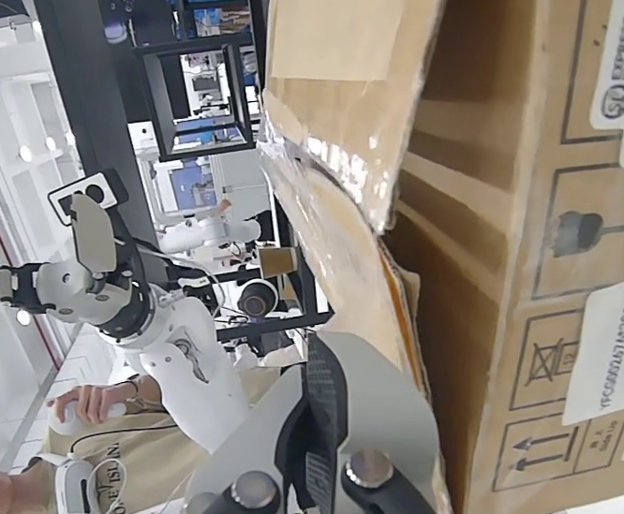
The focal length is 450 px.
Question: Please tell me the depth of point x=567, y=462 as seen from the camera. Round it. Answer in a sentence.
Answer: Point x=567, y=462 is at a depth of 6 inches.

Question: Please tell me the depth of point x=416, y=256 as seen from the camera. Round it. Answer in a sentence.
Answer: Point x=416, y=256 is at a depth of 7 inches.

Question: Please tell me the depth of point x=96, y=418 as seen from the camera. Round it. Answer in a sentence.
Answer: Point x=96, y=418 is at a depth of 37 inches.

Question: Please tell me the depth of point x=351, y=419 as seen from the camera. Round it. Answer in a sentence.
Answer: Point x=351, y=419 is at a depth of 3 inches.

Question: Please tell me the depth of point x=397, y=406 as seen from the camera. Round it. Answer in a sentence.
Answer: Point x=397, y=406 is at a depth of 4 inches.

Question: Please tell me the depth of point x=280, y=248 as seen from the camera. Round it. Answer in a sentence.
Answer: Point x=280, y=248 is at a depth of 42 inches.

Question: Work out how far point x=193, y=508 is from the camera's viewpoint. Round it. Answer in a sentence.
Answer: Seen from the camera, point x=193, y=508 lies at a depth of 3 inches.

